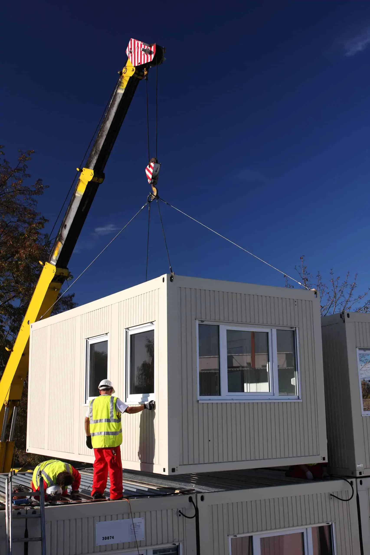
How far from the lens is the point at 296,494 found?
367 inches

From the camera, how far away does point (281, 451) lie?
9.53 meters

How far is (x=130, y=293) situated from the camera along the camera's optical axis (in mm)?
9633

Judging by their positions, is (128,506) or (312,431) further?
(312,431)

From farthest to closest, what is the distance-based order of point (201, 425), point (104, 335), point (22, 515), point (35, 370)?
point (35, 370), point (104, 335), point (201, 425), point (22, 515)

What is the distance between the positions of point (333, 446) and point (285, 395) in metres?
1.80

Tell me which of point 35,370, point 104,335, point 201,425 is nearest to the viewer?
point 201,425

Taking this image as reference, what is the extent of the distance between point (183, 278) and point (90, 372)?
2.96 meters

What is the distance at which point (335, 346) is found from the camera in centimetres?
1080

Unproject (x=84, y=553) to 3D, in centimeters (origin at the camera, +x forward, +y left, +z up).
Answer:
(763, 133, -365)

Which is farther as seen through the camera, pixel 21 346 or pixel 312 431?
pixel 21 346

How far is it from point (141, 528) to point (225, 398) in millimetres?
2273

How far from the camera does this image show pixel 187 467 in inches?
336

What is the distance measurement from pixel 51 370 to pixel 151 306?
406 cm

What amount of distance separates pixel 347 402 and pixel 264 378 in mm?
1933

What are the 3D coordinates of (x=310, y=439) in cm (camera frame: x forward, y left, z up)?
(985, -214, -277)

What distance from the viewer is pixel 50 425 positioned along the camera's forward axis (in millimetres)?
11797

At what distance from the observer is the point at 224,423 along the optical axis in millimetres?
9008

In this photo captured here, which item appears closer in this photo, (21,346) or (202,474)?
(202,474)

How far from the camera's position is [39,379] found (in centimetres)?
1259

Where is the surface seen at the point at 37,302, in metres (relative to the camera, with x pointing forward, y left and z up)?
(14.70, 3.76, -0.63)

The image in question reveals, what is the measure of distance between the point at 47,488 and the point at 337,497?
4.78 m

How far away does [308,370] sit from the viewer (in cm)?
1002
